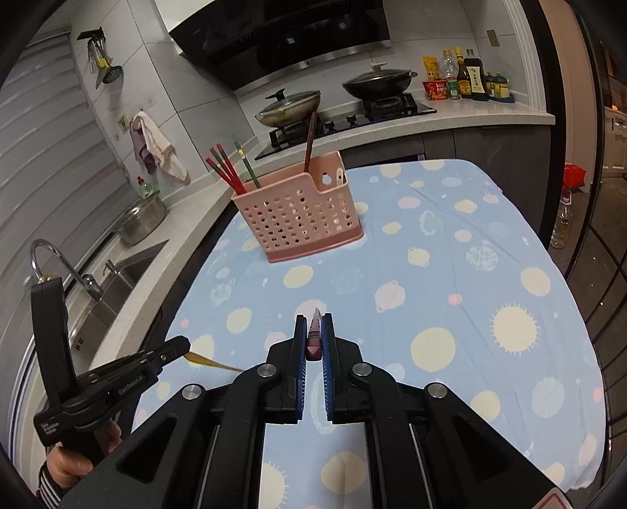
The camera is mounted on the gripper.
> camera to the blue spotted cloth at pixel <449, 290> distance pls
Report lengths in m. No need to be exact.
Depth: 0.28 meters.
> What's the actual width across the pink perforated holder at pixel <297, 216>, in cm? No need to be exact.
It measures about 18 centimeters.
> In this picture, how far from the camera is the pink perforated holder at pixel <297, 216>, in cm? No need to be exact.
It's about 38 centimeters away.
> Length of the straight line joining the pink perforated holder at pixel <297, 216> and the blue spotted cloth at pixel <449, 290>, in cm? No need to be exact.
About 25 centimeters apart.
